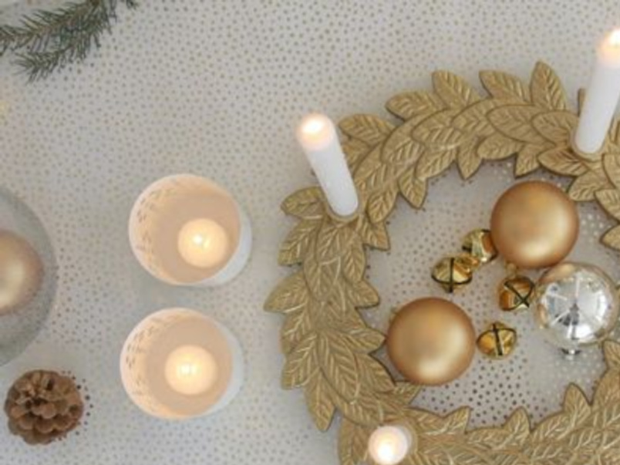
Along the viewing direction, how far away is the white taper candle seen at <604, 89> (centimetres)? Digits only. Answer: 77.8
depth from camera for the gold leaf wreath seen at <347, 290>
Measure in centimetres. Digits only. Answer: 86.0
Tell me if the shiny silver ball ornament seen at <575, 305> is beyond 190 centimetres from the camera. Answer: no
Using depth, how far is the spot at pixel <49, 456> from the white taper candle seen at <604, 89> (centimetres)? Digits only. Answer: 44.3
